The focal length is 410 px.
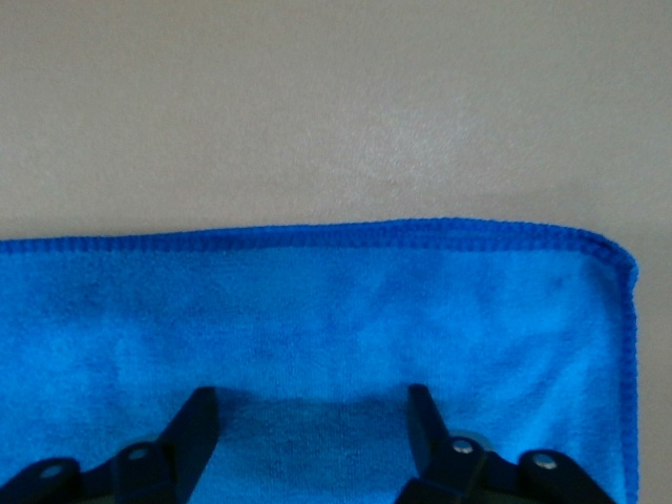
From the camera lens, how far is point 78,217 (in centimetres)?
14.0

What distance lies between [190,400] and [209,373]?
11 mm

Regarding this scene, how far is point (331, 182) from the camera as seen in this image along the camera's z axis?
0.143m

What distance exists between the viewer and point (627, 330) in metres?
0.144

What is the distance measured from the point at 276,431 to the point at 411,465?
0.168ft

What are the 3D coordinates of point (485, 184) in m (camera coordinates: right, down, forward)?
(0.053, -0.025, 0.145)

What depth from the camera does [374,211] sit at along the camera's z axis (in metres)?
0.144

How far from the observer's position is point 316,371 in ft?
0.478

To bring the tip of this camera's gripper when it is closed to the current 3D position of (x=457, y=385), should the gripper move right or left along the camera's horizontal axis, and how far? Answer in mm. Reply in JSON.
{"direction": "right", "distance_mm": 54}

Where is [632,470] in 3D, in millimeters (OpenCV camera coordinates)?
(107, 79, 147)

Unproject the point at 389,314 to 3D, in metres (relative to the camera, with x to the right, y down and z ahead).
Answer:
(0.018, 0.022, 0.145)

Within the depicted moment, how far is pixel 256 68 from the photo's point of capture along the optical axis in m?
0.138

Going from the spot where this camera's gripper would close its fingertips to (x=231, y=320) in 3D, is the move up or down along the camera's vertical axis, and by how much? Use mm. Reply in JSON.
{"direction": "up", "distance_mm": 36}

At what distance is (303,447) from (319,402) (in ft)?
0.059

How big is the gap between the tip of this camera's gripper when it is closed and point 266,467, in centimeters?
2.9

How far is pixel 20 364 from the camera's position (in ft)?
0.465

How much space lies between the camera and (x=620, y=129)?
5.73 inches

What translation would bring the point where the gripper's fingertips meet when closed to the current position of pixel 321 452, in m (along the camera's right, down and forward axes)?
(0.005, 0.013, -0.016)

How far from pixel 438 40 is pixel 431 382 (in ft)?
0.397

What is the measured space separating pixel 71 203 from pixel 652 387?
224 mm

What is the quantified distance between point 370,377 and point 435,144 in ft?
0.283

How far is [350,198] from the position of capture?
14.4cm
